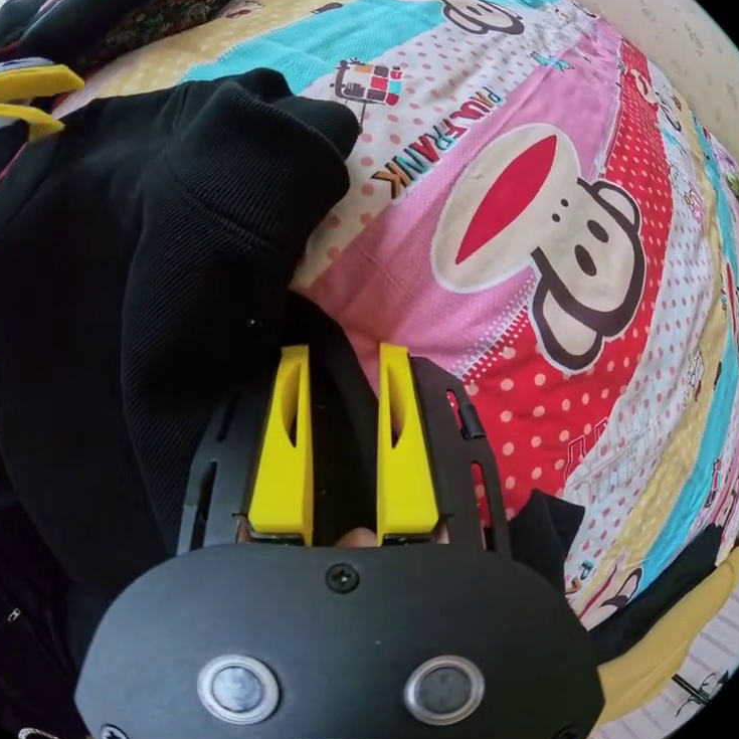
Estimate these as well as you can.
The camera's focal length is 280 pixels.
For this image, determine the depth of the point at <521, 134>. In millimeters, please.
Estimated at 189 millimeters.
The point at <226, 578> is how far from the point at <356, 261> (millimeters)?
Around 171 millimeters.
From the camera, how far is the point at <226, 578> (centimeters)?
Approximately 4.2 centimeters.
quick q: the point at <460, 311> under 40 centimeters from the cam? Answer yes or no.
yes
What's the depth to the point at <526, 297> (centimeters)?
Around 18.2 centimeters.
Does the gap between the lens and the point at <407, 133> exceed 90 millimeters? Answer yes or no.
yes
